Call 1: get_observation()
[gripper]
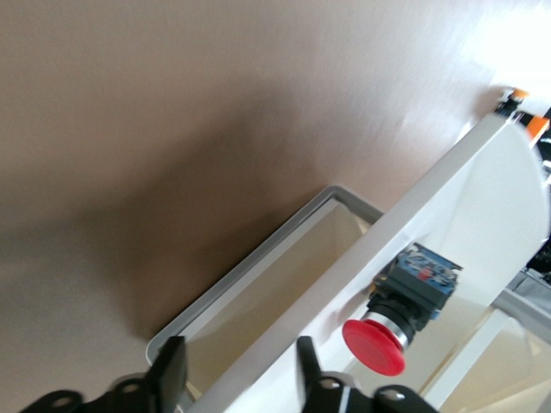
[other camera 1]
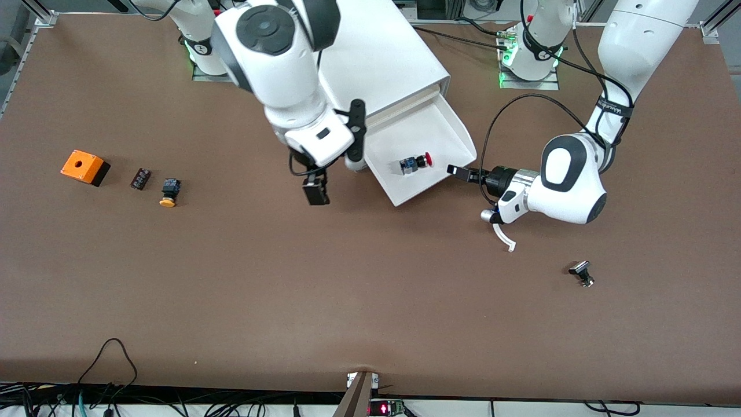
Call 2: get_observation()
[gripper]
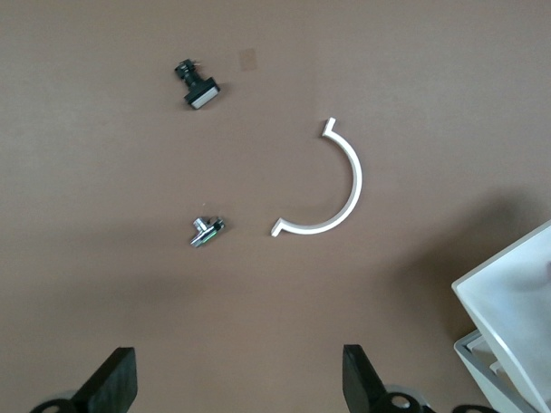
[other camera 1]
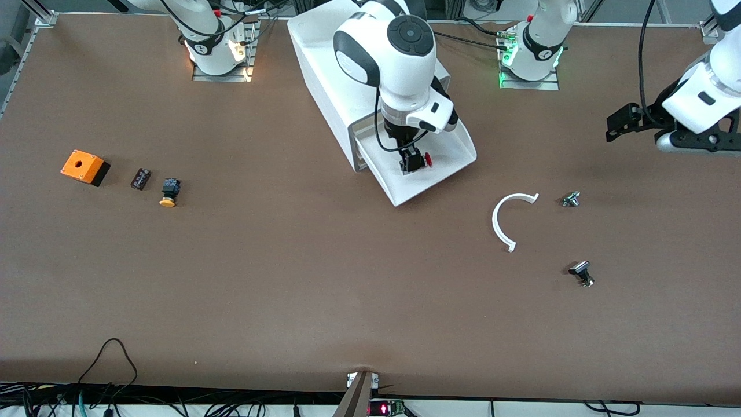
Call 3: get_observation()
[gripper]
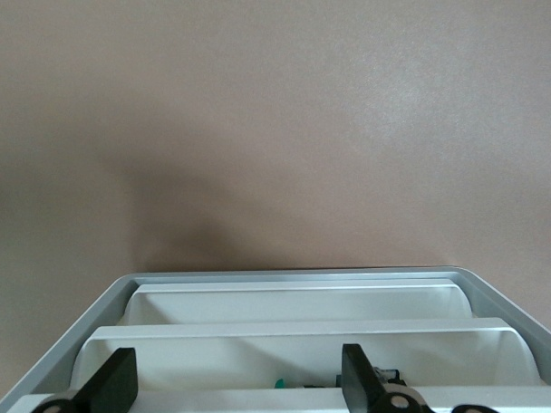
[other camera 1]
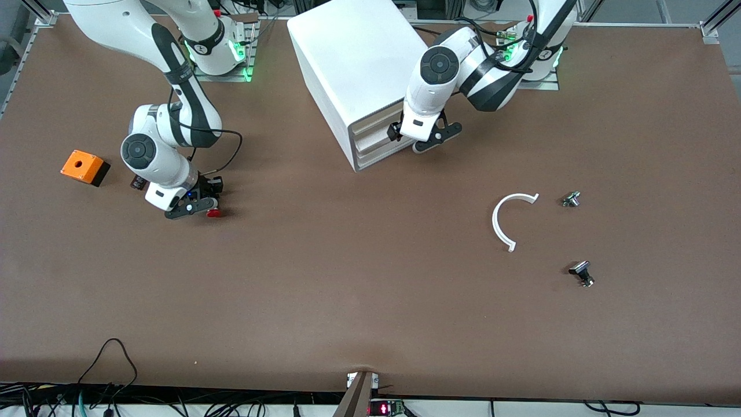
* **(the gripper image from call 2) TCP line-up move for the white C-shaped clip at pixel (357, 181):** 15.0 cm right / 9.0 cm up.
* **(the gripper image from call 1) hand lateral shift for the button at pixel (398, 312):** 8.2 cm right.
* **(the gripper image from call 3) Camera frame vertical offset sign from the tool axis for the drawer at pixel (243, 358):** Down.
